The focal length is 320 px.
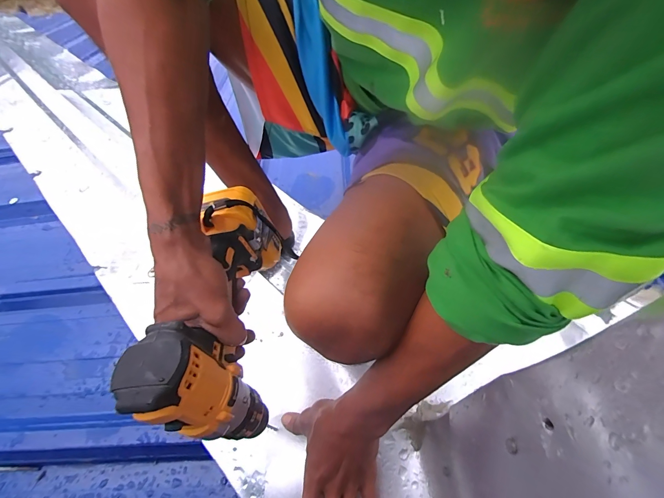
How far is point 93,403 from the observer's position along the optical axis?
45.8cm

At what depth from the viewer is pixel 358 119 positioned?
0.39 metres

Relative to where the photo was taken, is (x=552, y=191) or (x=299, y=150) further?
(x=299, y=150)

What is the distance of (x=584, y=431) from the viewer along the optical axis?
13.3 centimetres

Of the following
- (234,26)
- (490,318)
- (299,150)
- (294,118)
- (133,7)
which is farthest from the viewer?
(299,150)

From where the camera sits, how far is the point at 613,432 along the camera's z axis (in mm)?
118

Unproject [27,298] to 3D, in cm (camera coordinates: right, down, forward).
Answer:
(-57.6, 9.4, 59.7)

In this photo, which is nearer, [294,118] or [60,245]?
[294,118]

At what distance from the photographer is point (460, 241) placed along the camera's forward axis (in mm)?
201

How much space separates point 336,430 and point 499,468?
141 millimetres

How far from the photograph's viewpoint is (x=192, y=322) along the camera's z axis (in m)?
0.26

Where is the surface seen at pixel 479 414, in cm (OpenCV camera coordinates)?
(11.1, 12.5, 23.9)

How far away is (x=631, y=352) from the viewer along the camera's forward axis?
0.377 feet

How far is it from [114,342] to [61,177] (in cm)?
52.8

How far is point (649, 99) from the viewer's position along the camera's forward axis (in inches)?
4.36

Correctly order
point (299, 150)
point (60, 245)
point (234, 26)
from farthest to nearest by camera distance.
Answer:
point (60, 245), point (299, 150), point (234, 26)

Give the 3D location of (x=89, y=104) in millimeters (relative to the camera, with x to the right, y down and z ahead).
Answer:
(-784, -465, 1019)

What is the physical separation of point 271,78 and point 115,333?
0.47 m

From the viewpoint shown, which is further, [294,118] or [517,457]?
[294,118]

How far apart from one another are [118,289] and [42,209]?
0.39 metres

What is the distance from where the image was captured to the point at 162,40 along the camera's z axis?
23.1 centimetres

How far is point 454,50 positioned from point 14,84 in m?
1.72

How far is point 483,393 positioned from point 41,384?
0.63m
